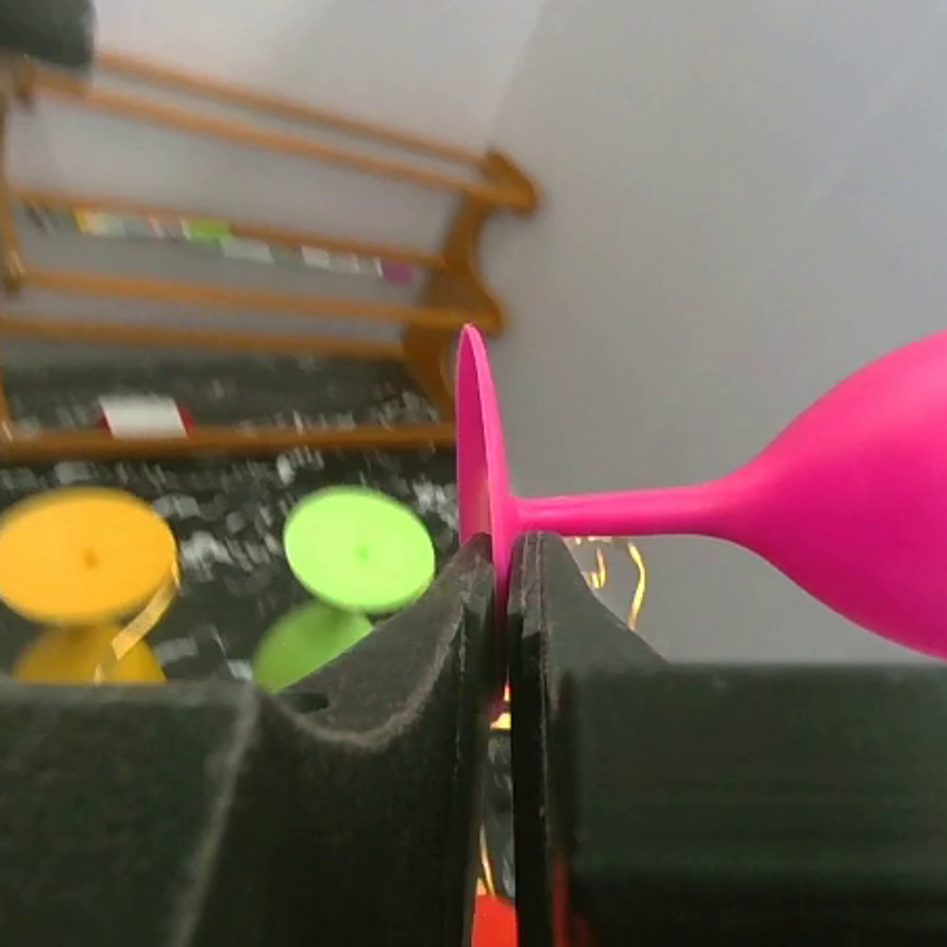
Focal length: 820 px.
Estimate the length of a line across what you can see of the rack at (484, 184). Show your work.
Actual size ≈ 33.1 cm
Edge pixels: (232, 451), (265, 94)
Apparent size = √((265 - 232)² + (451 - 94)²) = 359 px
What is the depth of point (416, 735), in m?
0.065
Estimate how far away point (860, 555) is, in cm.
15.7
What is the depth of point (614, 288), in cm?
84.4
